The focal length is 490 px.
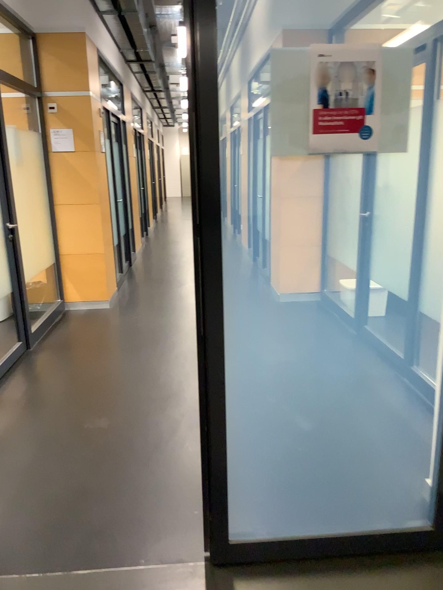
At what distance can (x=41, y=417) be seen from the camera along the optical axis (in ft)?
9.47

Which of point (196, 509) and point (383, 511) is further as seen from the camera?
point (196, 509)

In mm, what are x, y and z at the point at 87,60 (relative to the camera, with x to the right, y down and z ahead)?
(-1237, -2131, 4555)

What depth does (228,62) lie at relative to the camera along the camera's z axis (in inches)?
54.2

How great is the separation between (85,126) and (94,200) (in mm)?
693

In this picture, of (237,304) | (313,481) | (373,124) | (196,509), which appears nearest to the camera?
(373,124)

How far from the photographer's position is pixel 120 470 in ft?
7.75

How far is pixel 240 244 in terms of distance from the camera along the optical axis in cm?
151

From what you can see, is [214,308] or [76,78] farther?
[76,78]

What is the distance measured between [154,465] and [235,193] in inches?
59.9

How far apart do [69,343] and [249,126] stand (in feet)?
10.2

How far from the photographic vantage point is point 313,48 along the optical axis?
139 cm

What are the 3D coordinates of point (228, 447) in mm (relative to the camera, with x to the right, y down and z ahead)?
(27, 535, 1649)

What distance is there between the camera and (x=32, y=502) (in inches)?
84.5

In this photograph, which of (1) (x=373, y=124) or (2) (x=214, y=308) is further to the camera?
(2) (x=214, y=308)

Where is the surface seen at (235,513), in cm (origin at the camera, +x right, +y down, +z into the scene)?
(5, 80, 173)

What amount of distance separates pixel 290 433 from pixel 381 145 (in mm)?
971

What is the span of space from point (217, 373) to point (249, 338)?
0.50ft

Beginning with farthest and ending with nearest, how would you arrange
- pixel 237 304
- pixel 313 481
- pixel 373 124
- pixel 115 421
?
pixel 115 421 → pixel 313 481 → pixel 237 304 → pixel 373 124

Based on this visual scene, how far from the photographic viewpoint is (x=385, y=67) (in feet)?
4.54

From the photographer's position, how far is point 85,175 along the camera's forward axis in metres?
4.76

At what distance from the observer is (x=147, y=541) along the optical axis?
1915 millimetres

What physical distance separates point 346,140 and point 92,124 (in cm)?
374
